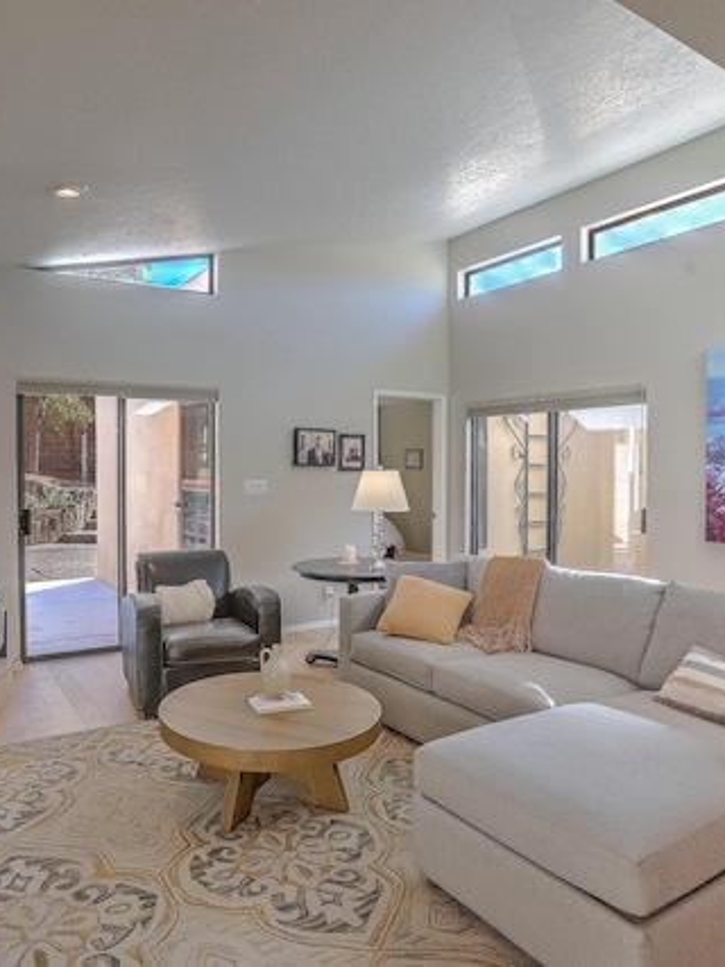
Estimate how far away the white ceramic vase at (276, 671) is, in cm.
286.1
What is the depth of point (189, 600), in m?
4.172
